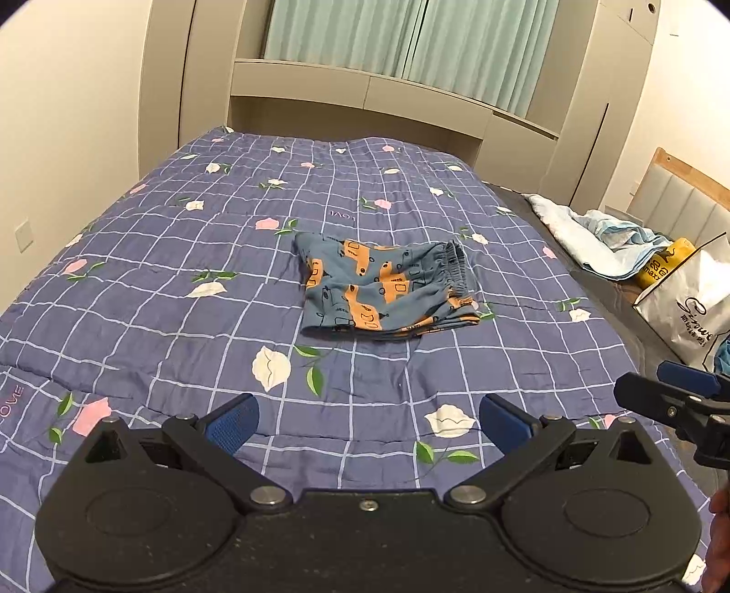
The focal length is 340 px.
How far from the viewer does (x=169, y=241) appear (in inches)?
18.39

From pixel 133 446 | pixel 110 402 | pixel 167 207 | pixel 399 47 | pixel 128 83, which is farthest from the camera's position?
pixel 399 47

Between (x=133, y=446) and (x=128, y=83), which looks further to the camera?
(x=128, y=83)

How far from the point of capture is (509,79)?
1744 mm

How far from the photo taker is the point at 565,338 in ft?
1.552

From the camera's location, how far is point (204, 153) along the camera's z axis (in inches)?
33.42

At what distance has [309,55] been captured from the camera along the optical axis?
1.623m

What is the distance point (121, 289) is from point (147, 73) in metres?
1.718

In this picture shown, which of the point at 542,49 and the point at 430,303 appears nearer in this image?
the point at 430,303

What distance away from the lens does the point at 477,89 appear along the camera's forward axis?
5.914ft

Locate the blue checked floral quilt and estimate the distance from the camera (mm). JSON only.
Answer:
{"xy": [183, 282], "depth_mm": 406}

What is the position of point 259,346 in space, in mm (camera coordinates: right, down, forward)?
(-115, 33, 346)

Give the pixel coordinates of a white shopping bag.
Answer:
(689, 306)

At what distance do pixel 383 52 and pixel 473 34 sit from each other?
611mm

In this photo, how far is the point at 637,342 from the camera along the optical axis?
23.94 inches

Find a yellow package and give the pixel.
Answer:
(661, 264)

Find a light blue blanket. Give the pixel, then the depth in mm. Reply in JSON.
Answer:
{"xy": [602, 236], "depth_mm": 1011}

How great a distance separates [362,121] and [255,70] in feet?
2.138

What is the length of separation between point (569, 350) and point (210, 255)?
55.8 cm

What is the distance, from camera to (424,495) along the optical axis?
0.206 feet

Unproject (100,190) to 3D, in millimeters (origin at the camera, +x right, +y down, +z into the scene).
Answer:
(-1319, -612, 1203)
